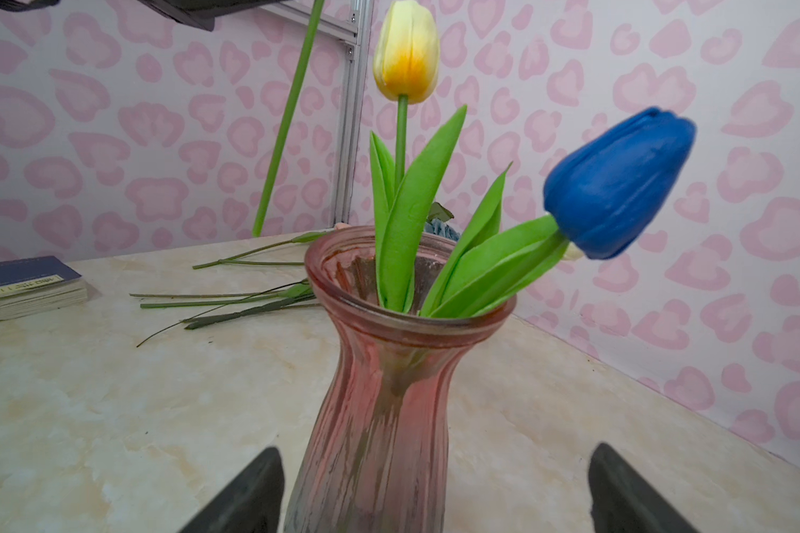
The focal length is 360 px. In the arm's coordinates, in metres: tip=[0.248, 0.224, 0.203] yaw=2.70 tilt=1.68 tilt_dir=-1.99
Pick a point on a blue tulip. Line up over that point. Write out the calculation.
Blue tulip: at (619, 183)
Where the gripper would land: below the image
Offset right in the image: about 0.041 m
Offset up in the image: about 0.030 m
Image right, in the arm's axes = (cos(yaw), sin(yaw)) = (cos(2.70), sin(2.70)) = (-0.904, 0.427)
Image up, in the arm's axes = (-sin(yaw), cos(yaw)) = (-0.427, -0.904)
Move = offset right * image right + offset up * image up = 0.041 * (-0.904, 0.427) + 0.030 * (-0.427, -0.904) = (-0.050, -0.010) m
Target = tip + move = (0.248, 0.224) + (-0.050, -0.010) = (0.198, 0.214) m
Distance to move = sqrt((-0.050)^2 + (-0.010)^2) = 0.051 m
Lined up before the move (within 0.02 m)? 0.051 >= 0.02, so no
